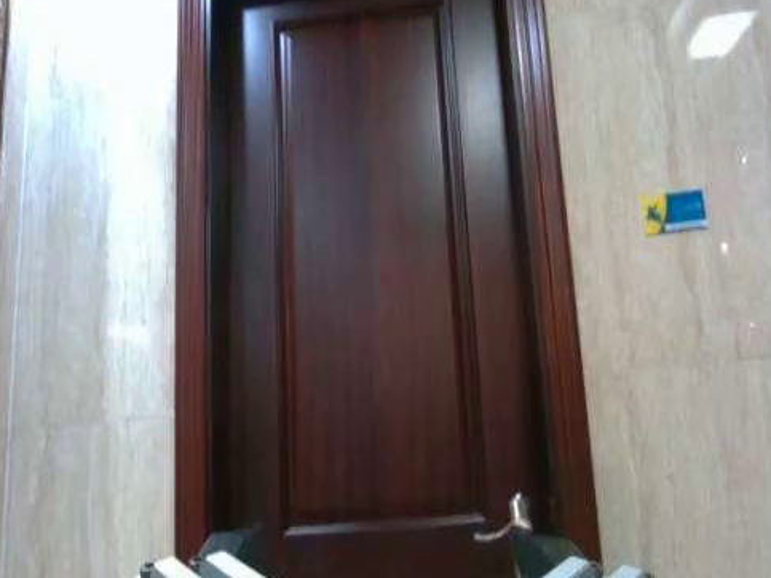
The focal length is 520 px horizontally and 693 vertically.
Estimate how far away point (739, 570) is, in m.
0.945
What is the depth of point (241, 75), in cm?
129.4
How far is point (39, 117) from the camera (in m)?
1.239
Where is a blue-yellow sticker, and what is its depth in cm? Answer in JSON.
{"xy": [671, 213], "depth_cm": 104.9}
